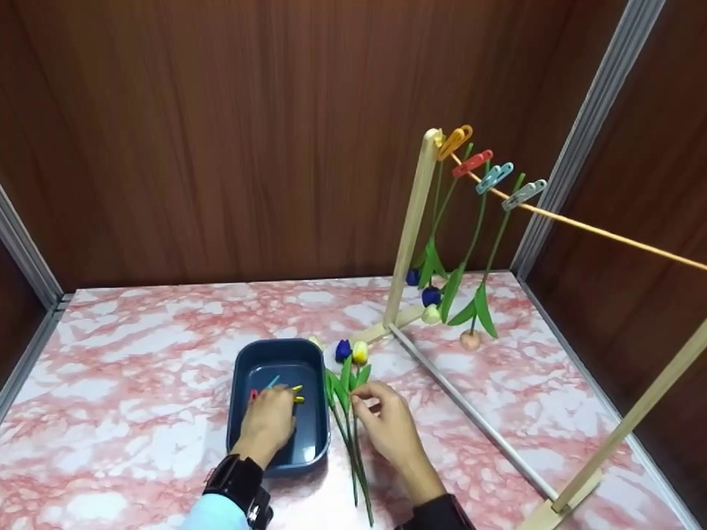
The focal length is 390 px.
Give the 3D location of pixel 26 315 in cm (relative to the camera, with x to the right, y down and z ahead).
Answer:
(-74.3, 11.5, 83.8)

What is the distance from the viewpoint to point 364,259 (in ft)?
3.30

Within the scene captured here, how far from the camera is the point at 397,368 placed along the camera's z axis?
796 millimetres

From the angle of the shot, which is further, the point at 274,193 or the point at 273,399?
the point at 274,193

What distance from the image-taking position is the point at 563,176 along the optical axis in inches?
36.07

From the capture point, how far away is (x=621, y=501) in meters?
0.64

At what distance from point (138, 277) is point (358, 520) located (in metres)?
0.72

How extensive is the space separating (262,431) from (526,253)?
32.75 inches

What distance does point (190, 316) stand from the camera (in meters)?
0.86

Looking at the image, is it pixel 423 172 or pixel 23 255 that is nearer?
pixel 423 172

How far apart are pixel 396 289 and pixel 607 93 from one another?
0.56 meters

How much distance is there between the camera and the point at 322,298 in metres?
0.93

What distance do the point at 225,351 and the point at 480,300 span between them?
51.4 cm

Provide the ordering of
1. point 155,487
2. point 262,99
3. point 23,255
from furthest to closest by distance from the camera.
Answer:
1. point 23,255
2. point 262,99
3. point 155,487

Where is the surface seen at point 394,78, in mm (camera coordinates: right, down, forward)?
(74, -341, 718)

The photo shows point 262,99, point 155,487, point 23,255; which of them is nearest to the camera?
point 155,487

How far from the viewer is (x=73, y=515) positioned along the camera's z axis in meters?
0.55

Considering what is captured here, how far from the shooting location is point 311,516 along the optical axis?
22.72 inches

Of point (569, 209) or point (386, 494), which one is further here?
point (569, 209)

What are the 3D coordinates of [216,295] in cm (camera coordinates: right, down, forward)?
(-33.1, 7.4, 91.5)

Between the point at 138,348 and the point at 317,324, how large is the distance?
37.9 cm

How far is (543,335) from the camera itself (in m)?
0.90

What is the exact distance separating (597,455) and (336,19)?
2.414ft
